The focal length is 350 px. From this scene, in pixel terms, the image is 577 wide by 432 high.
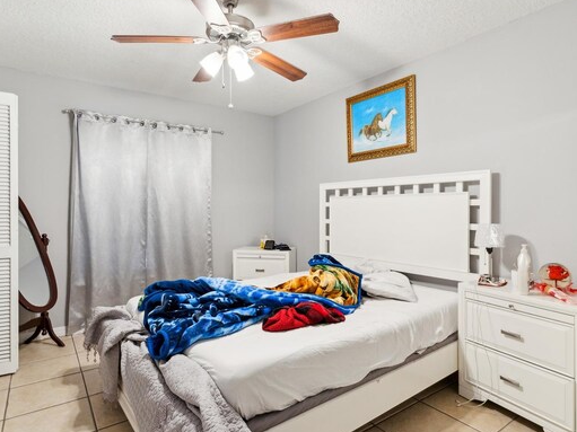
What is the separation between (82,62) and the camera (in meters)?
2.97

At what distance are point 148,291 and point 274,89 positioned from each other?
2.46 metres

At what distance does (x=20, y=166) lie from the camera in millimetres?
3161

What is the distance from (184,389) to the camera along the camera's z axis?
4.49ft

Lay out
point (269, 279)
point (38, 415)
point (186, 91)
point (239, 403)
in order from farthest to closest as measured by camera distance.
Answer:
1. point (186, 91)
2. point (269, 279)
3. point (38, 415)
4. point (239, 403)

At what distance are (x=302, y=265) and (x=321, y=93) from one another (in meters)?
2.04

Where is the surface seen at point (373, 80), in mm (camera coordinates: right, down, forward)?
(815, -1306, 3349)

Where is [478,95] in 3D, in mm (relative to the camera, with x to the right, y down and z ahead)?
(1415, -903, 2609)

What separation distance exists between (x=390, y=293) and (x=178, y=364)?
4.99 feet

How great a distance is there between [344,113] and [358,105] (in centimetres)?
21

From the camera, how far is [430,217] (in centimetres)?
280

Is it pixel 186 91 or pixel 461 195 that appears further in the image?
pixel 186 91

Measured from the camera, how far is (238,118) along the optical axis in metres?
4.43

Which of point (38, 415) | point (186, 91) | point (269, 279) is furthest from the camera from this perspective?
point (186, 91)

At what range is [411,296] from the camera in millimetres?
2404

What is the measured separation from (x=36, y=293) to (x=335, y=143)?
3.28 m

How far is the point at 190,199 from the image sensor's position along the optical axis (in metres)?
3.97

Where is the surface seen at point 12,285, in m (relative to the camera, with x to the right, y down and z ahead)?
(-2.05, 0.52, 2.57)

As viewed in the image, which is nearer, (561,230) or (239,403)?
(239,403)

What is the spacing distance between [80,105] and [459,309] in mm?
3783

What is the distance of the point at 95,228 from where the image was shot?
11.3 feet

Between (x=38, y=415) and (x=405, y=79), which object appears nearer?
(x=38, y=415)

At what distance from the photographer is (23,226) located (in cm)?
319
